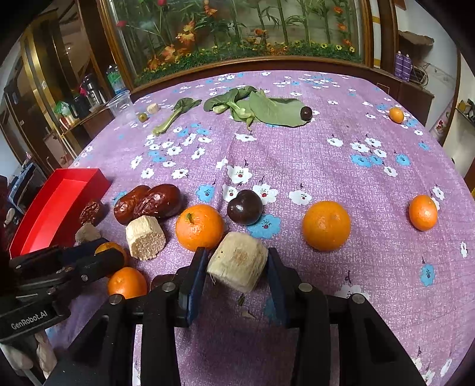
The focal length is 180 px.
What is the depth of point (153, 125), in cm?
33.2
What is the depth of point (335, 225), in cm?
10.5
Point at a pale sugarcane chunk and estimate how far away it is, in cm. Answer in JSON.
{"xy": [237, 261], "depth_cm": 9.6}
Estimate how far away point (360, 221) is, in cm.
12.8
